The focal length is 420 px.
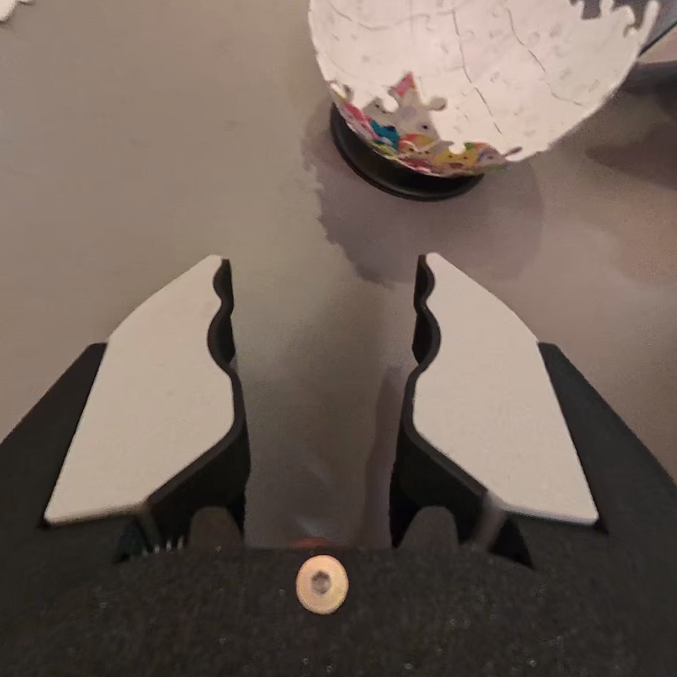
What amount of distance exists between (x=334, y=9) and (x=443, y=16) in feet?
0.214

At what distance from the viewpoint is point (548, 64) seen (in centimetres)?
19.5

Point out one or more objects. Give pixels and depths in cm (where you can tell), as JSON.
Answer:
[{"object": "half-built puzzle ball", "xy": [469, 46], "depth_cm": 21.3}, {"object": "black ring stand", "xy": [403, 172]}]

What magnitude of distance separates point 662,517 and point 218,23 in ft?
0.921

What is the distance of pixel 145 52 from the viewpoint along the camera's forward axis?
0.206 metres

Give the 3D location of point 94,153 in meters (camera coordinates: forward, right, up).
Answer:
(0.186, -0.114, 0.087)

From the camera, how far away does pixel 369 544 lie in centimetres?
16.6

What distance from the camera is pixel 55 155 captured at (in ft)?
0.598

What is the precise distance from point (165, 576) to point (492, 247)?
0.202m

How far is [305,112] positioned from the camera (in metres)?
0.215

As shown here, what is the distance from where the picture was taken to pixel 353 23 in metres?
0.195

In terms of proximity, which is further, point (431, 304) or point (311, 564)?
point (431, 304)

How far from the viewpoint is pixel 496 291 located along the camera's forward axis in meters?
0.206

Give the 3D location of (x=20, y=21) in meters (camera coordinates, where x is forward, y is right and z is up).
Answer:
(0.197, -0.164, 0.164)

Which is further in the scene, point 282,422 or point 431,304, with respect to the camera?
point 282,422

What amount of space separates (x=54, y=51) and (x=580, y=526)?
280 millimetres

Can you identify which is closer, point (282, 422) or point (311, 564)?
point (311, 564)

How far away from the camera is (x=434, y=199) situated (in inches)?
8.34
